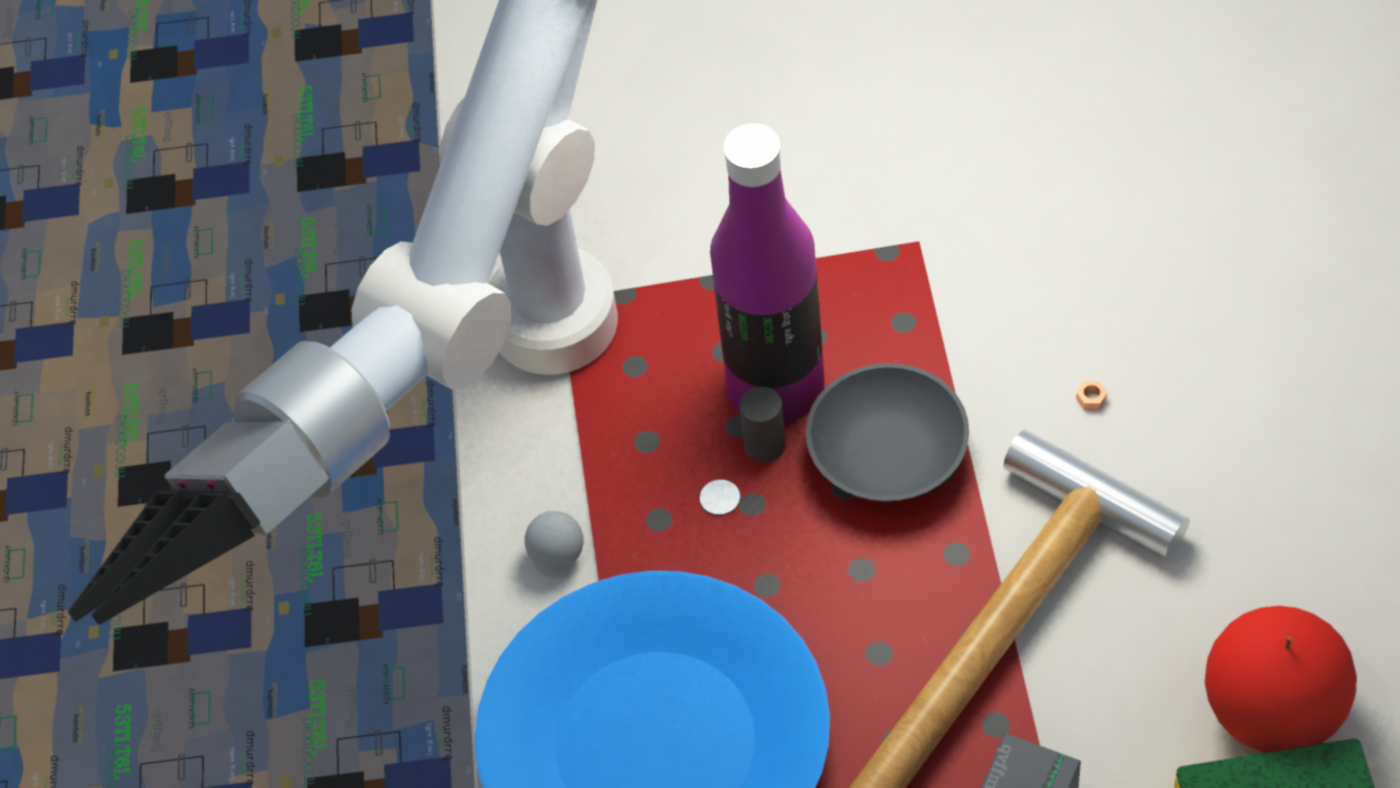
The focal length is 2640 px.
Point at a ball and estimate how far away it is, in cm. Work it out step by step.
Location: (553, 540)
Edges: (524, 540), (583, 540)
Size in the image = 583 - 524 = 59 px
True size ≈ 3.4 cm
Depth = focal length × true size / size in the image = 2640 × 3.4 / 59 = 152.1 cm
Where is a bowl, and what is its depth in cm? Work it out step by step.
Location: (887, 432)
Edges: (806, 432), (968, 432)
Size in the image = 968 - 806 = 162 px
True size ≈ 9.6 cm
Depth = focal length × true size / size in the image = 2640 × 9.6 / 162 = 156.4 cm
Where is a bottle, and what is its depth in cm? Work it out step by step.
Location: (766, 280)
Edges: (713, 278), (816, 269)
Size in the image = √((816 - 713)² + (278 - 269)²) = 103 px
True size ≈ 5.9 cm
Depth = focal length × true size / size in the image = 2640 × 5.9 / 103 = 151.2 cm
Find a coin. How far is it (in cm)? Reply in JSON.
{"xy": [719, 497], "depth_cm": 157.0}
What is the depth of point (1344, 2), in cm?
174.8
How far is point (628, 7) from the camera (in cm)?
179.7
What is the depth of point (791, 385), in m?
1.57
